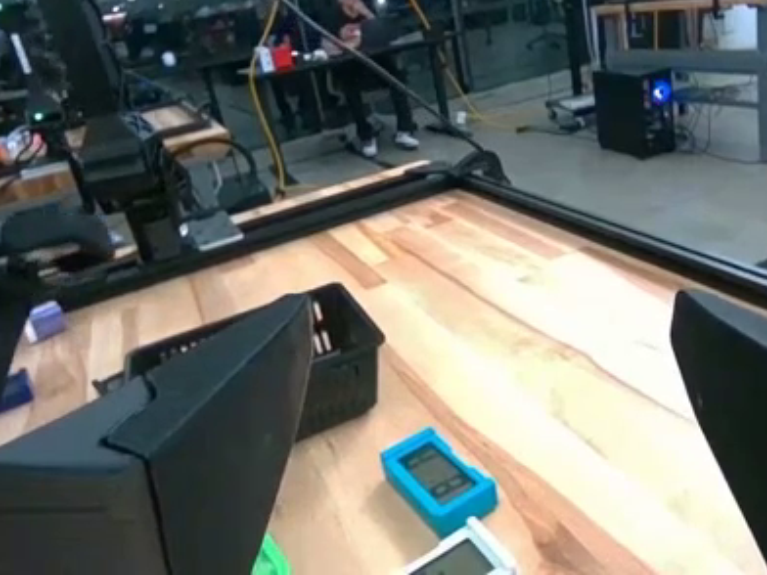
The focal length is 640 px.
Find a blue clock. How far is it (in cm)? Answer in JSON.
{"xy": [441, 486], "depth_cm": 32.7}
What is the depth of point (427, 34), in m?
4.344
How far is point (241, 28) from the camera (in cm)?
420.7
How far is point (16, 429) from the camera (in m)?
0.469
